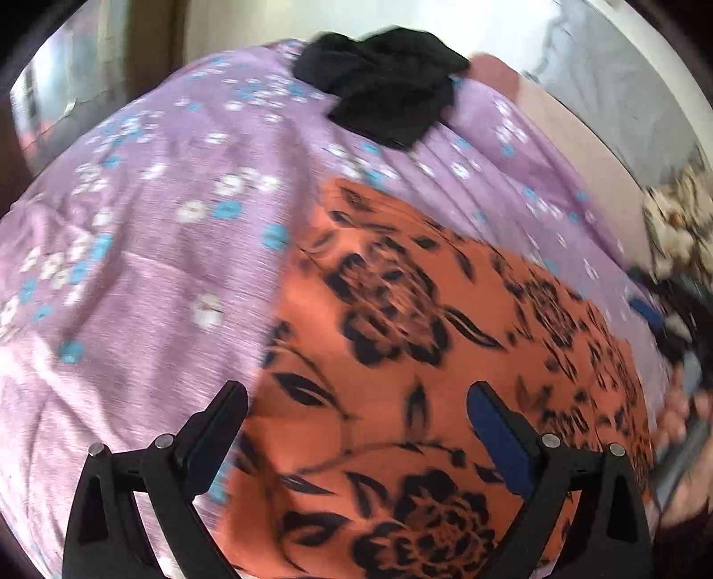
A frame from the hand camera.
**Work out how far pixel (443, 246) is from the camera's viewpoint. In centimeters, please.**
It's roughly 18.2 centimetres from the lens.

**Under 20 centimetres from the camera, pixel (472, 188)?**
No.

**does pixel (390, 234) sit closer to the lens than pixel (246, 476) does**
No.

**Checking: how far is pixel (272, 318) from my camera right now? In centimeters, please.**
14.8 centimetres.

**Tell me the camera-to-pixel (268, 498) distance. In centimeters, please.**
About 8.5 centimetres from the camera.

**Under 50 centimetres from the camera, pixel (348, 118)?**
Yes.

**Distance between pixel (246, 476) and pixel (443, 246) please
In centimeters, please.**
Approximately 17.8 centimetres.

